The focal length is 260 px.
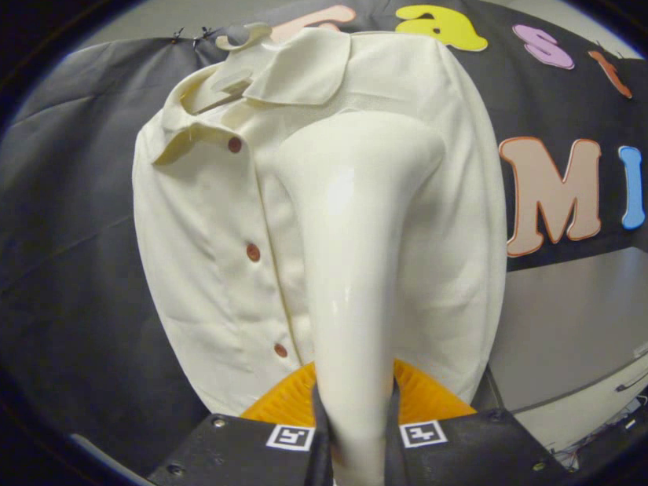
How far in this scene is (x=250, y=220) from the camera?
0.200 meters

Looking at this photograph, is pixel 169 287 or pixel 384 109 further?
pixel 169 287

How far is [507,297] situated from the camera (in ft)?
1.039

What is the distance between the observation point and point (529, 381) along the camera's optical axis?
0.495ft

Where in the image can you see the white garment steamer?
[357, 262]

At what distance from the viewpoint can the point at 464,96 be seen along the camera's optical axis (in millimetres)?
151

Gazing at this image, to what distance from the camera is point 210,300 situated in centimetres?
22.6

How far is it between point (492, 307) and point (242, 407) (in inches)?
12.27

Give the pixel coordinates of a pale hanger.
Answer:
(236, 82)

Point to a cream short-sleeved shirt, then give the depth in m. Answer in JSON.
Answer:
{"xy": [205, 222], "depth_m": 0.213}

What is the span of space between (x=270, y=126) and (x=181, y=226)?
0.135 meters

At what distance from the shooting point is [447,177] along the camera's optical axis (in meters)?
0.149

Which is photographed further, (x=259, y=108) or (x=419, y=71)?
(x=259, y=108)

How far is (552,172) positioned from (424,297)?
1.824 ft

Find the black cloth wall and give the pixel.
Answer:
(64,222)

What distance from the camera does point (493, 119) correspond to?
407 mm

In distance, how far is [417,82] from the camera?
0.148 metres

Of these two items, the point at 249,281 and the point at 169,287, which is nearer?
the point at 249,281

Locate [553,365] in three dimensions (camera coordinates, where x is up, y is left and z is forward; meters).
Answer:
(-0.143, -0.229, 0.153)

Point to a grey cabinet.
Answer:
(582, 332)

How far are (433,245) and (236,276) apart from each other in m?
0.159

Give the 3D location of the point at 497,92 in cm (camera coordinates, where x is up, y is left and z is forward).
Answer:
(40.8, -36.8, 38.3)
